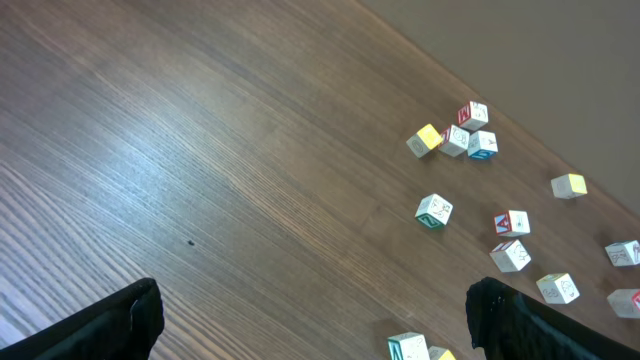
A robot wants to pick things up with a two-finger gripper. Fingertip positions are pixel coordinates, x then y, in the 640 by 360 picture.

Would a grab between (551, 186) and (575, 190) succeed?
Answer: Yes

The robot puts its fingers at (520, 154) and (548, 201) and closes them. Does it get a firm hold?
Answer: No

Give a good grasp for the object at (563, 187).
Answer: [[557, 172], [565, 205]]

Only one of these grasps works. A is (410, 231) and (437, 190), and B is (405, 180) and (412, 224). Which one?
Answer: A

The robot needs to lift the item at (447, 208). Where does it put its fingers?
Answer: [[426, 192], [432, 236]]

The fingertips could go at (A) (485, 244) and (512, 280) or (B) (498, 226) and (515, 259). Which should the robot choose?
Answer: A

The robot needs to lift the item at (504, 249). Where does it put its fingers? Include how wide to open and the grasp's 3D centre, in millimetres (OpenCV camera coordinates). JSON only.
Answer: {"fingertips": [[497, 239], [510, 275]], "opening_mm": 49, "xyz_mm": [247, 103, 434]}

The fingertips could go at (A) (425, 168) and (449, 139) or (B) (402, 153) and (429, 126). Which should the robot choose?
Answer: B

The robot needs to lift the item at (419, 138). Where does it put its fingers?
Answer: [[419, 124], [424, 165]]

